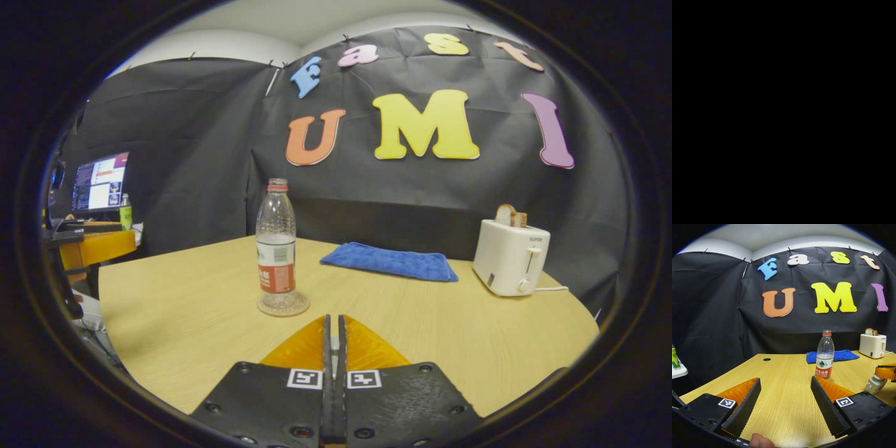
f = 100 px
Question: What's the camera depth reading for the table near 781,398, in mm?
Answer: 233

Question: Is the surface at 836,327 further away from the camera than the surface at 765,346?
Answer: no

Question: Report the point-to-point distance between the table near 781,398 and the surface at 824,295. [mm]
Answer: 728

